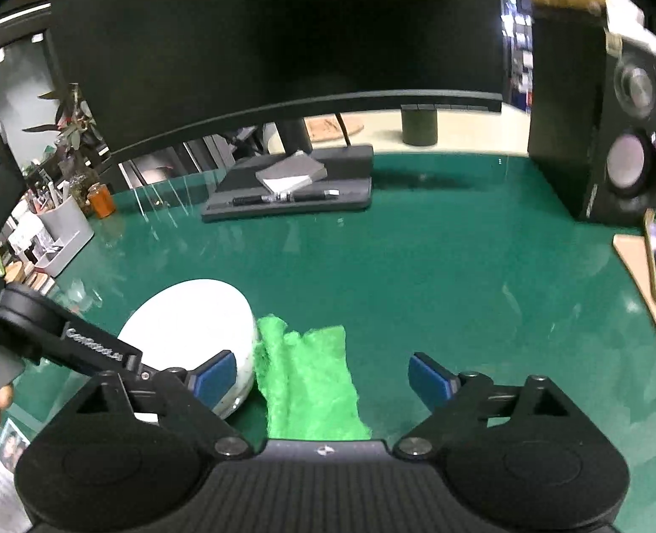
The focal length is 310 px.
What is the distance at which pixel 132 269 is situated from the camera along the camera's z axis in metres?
0.343

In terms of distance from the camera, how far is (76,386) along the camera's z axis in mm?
219

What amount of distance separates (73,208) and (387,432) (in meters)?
0.567

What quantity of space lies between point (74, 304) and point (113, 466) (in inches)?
16.08

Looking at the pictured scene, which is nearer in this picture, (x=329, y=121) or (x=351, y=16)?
(x=351, y=16)

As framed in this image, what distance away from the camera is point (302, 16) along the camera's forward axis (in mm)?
233

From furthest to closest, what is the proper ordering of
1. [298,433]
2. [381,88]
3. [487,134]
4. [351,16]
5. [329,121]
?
1. [329,121]
2. [487,134]
3. [381,88]
4. [351,16]
5. [298,433]

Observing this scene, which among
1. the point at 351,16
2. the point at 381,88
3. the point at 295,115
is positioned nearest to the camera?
the point at 351,16

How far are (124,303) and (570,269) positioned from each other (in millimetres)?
463

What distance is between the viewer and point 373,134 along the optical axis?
646 millimetres

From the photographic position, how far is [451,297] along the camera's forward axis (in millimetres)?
235

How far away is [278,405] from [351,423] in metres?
0.045

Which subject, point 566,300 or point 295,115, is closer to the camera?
point 566,300

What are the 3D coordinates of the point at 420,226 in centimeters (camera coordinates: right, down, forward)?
(9.3, -4.1, 30.8)

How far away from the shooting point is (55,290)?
0.355m

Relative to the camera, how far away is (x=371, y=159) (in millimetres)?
404

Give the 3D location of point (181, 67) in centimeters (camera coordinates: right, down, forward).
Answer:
(-16.7, -23.2, 27.9)

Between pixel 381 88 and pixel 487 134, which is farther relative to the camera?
pixel 487 134

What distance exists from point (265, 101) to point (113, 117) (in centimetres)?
23.4

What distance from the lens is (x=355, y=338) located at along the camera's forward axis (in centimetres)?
22.3

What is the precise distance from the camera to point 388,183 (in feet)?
1.250

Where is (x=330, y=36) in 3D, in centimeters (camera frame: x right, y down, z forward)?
(0.3, -22.6, 24.6)

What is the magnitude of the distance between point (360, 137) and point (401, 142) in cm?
9.9
